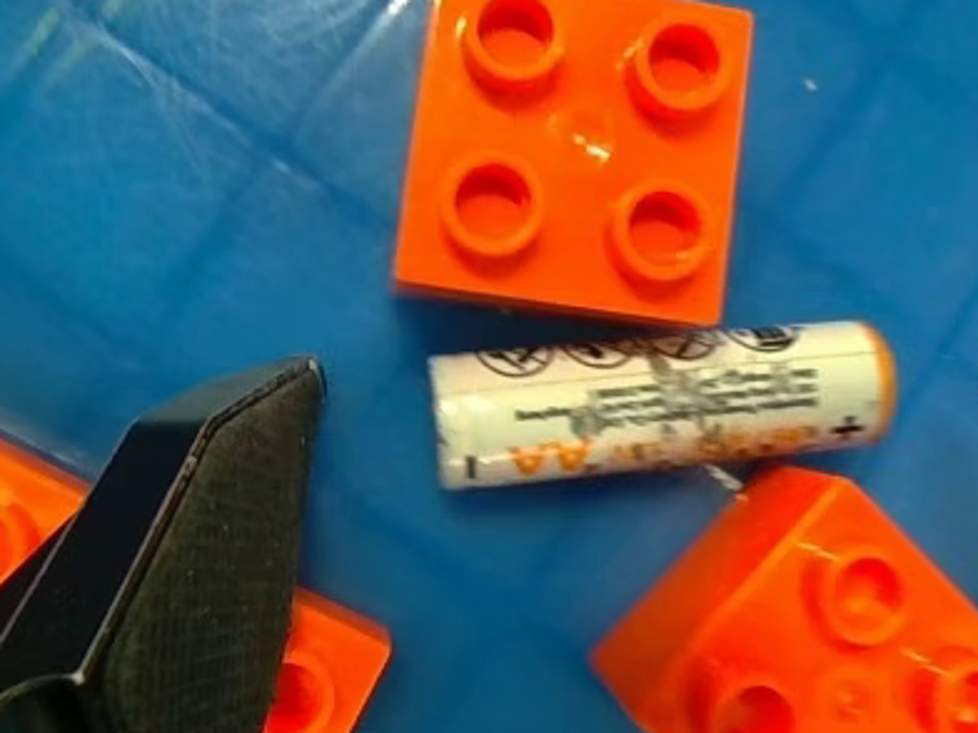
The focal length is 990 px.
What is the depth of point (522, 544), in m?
0.112
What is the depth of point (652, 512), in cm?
11.5
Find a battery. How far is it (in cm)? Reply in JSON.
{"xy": [659, 402], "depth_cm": 10.2}
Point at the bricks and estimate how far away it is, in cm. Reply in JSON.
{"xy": [577, 143], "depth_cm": 9.7}
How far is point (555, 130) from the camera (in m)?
0.097
